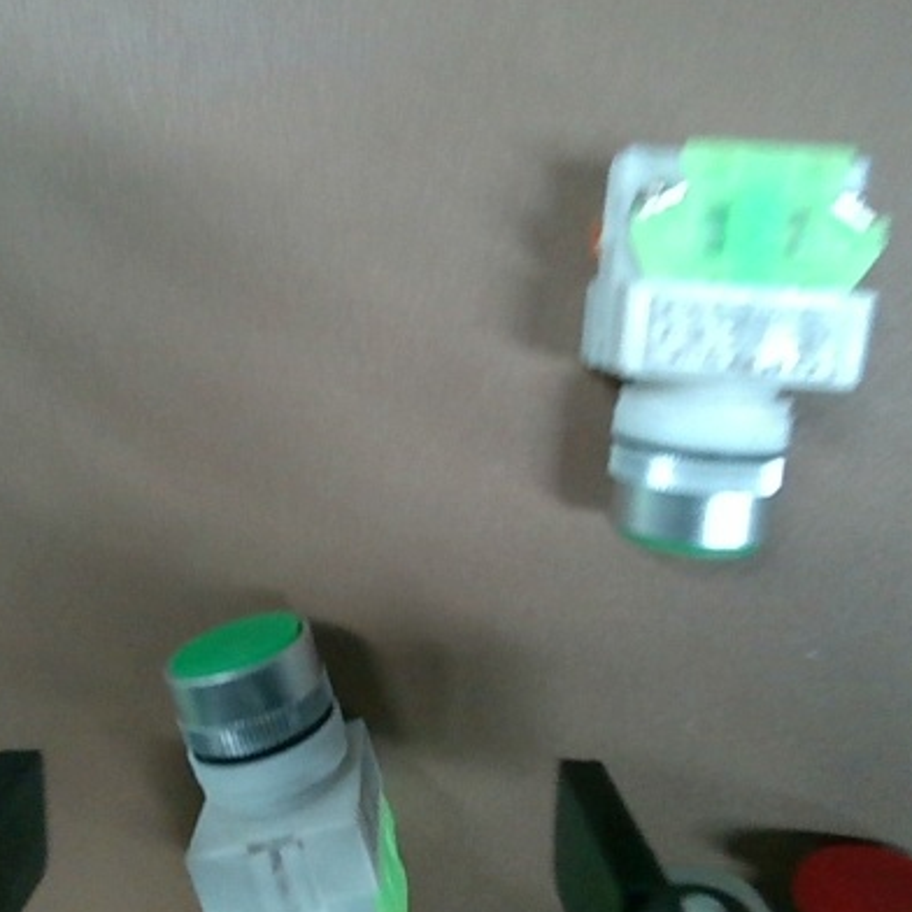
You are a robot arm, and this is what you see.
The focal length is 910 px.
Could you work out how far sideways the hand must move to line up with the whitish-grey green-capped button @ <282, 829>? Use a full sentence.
Compared with the fingertips, the whitish-grey green-capped button @ <282, 829> sits off to the side by 0.2 cm to the left.
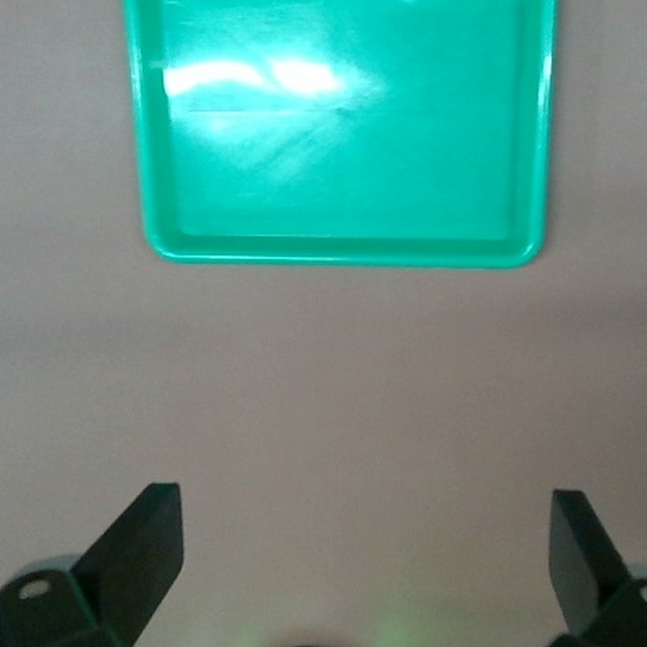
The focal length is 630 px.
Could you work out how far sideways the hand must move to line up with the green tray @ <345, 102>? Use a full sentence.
Compared with the fingertips, the green tray @ <345, 102> sits off to the side by 4.1 cm to the left.
